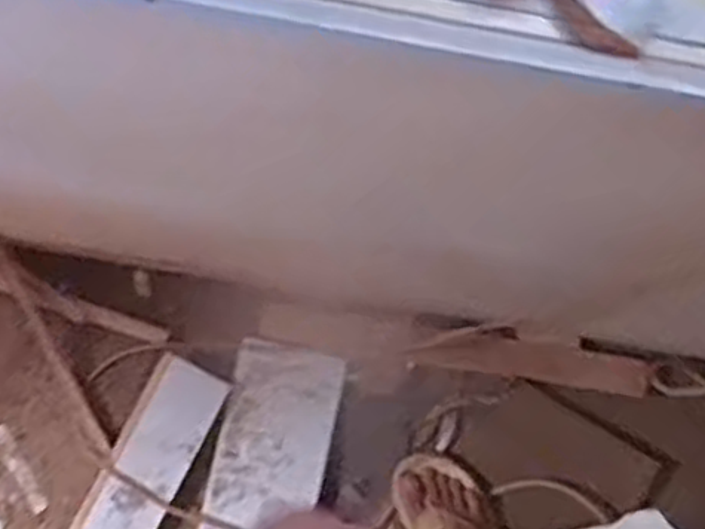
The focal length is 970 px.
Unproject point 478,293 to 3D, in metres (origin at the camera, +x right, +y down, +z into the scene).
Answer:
(0.188, 0.043, 1.442)

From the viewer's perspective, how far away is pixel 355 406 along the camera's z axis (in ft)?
4.731

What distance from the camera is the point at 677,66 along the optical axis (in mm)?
619

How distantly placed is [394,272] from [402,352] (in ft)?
0.427

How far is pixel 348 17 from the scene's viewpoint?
0.611 metres

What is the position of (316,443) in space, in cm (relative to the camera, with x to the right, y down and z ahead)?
(-5.2, 26.3, 142.6)

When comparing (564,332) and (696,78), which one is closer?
(696,78)

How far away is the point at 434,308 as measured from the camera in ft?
4.768

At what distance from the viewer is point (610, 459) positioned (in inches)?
56.46

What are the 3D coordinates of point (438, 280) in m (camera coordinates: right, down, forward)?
(0.126, 0.023, 1.414)

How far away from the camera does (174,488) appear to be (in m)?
1.364

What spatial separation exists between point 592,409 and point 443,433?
0.743 feet

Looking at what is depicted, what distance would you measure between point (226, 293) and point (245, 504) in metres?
0.306

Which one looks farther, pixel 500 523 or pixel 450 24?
pixel 500 523

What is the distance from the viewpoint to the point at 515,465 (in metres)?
1.427

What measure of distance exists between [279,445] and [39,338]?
0.381 m

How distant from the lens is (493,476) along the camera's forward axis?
1.421 m

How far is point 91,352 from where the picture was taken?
4.620ft

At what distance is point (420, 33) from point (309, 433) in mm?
913

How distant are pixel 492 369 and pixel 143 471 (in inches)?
20.75

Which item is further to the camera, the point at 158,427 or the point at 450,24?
the point at 158,427
